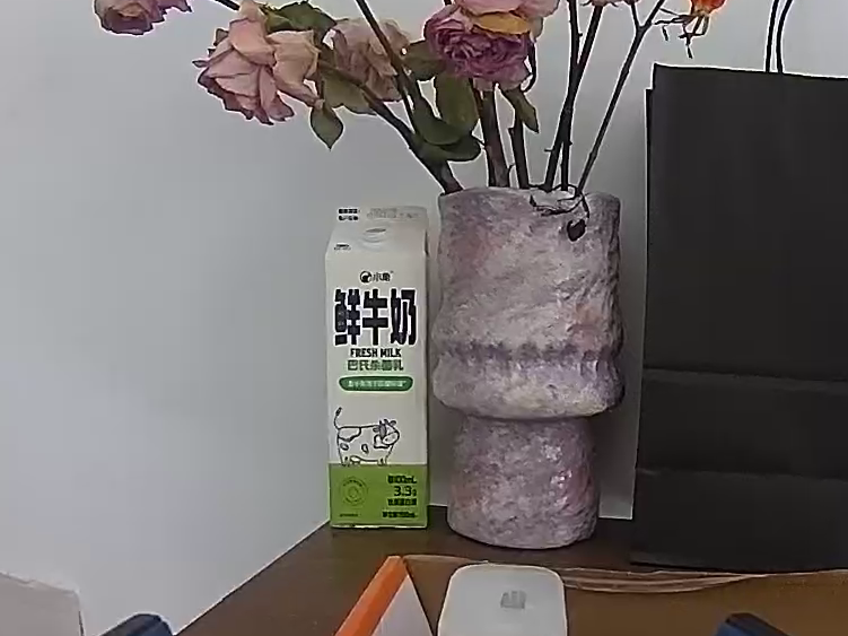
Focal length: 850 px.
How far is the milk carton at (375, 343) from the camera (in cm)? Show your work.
Real size ≈ 23.4 cm
Opposite edges: (375, 208), (377, 527)
Size in pixels = √((377 − 375)² + (527 − 208)²) = 319 px
Distance = focal length × real size / size in pixels = 850 × 23.4 / 319 = 62.4 cm
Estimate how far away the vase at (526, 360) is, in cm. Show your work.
Real size ≈ 24.2 cm
Opposite edges: (526, 190), (526, 548)
Size in pixels = 548 − 190 = 358 px
Distance = focal length × real size / size in pixels = 850 × 24.2 / 358 = 57.5 cm
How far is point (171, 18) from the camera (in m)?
0.707
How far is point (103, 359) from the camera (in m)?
0.789
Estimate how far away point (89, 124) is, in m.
0.749
